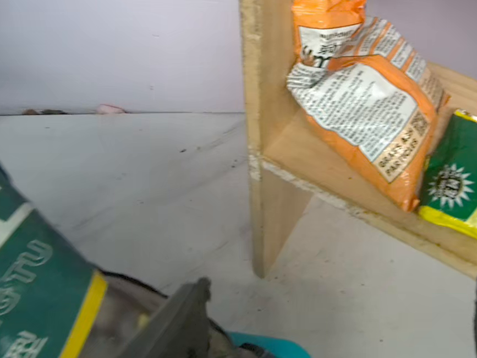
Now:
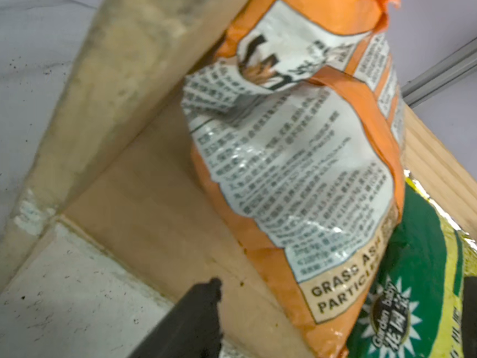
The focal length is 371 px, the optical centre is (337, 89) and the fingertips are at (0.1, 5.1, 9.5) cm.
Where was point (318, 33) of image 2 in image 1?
[319, 32]
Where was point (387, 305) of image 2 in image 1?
[445, 177]
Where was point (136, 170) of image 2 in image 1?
[290, 136]
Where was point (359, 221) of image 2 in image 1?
[391, 119]
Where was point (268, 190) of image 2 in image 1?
[336, 115]
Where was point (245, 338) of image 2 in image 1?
[355, 200]
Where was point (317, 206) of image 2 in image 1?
[363, 116]
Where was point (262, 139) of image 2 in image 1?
[323, 90]
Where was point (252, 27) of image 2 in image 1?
[300, 44]
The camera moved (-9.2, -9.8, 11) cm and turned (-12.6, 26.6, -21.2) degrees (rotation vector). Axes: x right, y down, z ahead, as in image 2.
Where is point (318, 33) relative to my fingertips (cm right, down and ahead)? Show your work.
Match in image 1: (319, 32)
Lens distortion: small
With the camera's turn undone = (319, 32) rotated by (12.6, -26.6, 21.2) degrees = (170, -109)
Parallax in x = 170 - 318 = -148 px
Pixels from centre = 170 - 337 = -167 px
Depth = (focal length × move right - pixels from centre × move ahead) / parallax = (371 × (-9.2) - (-167) × 11) / (-148) = (-3413.2 - (-1837)) / (-148) = -1576.2 / (-148) = 10.7 cm
Right of the camera = (x - centre x) × depth / focal length = (318 - 337) × 10.7 / 371 = -0.5 cm
Down from the camera = (y - centre y) × depth / focal length = (33 - 89) × 10.7 / 371 = -1.6 cm
Offset = (right, down, depth) - fingertips = (-0.5, -1.6, 10.7) - (0.1, 5.1, 9.5) = (-0.6, -6.7, 1.2) cm
Between the fingers? no
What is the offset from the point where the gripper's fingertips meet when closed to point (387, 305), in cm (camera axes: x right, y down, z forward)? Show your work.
Match in image 1: (445, 177)
Lens distortion: small
With the camera's turn undone = (445, 177) rotated by (12.6, -26.6, 21.2) degrees = (249, 94)
Parallax in y = 94 - 305 = -211 px
Pixels from centre = 94 - 89 = 5 px
Depth = (focal length × move down - pixels from centre × move ahead) / parallax = (371 × (-9.8) - 5 × 11) / (-211) = (-3635.8 - 55) / (-211) = -3690.8 / (-211) = 17.5 cm
Right of the camera ≈ 2.3 cm
Down from the camera ≈ 9.5 cm
Offset = (right, down, depth) - fingertips = (2.3, 9.5, 17.5) - (0.1, 5.1, 9.5) = (2.2, 4.4, 8.0) cm
Between the fingers? no
